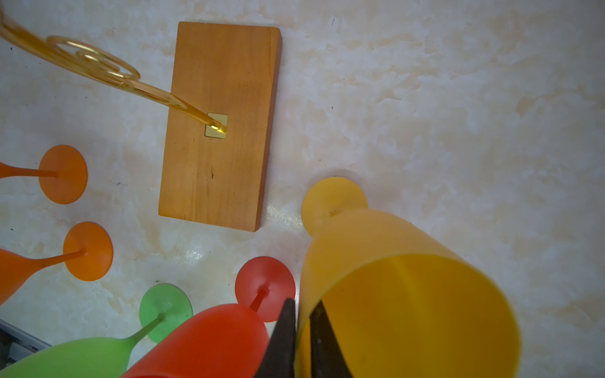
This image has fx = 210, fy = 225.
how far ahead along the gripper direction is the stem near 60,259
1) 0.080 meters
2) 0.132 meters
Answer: 2) 0.132 meters
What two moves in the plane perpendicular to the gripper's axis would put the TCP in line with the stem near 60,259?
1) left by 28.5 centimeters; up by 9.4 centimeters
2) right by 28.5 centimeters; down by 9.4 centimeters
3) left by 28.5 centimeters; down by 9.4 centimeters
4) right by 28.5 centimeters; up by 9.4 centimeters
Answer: 3) left by 28.5 centimeters; down by 9.4 centimeters
